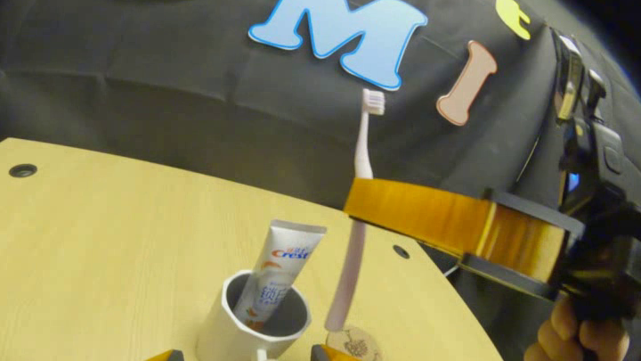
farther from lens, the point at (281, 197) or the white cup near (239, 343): The point at (281, 197)
